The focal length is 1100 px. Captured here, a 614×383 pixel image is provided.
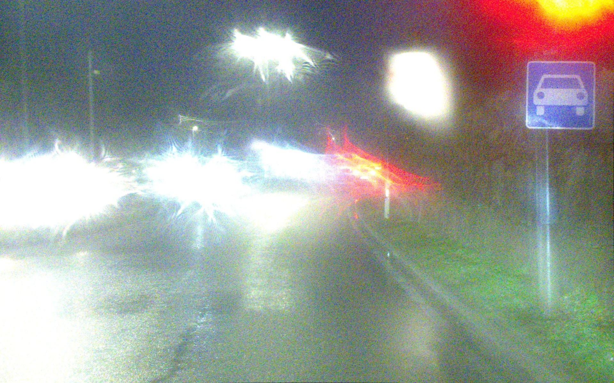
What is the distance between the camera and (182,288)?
14.0 m

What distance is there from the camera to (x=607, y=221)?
9.65 meters

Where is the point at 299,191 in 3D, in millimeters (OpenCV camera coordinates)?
(-363, 208, 70807)

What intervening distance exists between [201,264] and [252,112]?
175 feet

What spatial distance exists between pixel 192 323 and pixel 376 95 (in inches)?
567

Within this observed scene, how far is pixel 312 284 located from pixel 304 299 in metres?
1.70

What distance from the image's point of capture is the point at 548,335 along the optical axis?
9282 mm

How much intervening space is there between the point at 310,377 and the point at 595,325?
8.93ft

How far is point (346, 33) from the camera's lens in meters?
24.5

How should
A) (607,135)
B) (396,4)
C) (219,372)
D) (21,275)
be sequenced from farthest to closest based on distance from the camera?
(396,4)
(21,275)
(607,135)
(219,372)

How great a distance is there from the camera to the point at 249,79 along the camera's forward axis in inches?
2769

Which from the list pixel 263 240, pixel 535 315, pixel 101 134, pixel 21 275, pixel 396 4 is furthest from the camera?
pixel 263 240

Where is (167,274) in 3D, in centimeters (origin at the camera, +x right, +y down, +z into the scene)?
(-196, 123, 1558)

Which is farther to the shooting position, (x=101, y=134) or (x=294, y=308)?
(x=101, y=134)

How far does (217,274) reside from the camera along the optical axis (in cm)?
1589

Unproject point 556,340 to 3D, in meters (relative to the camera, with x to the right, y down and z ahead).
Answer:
(2.13, 1.29, 9.29)

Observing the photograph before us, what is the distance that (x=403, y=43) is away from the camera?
24.3 meters

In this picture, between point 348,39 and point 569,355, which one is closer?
point 569,355

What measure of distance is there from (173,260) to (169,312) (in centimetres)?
672

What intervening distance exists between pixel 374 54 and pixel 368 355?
16.1 metres

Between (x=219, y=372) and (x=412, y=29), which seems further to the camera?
(x=412, y=29)

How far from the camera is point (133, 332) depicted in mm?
10090

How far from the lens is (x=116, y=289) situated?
534 inches
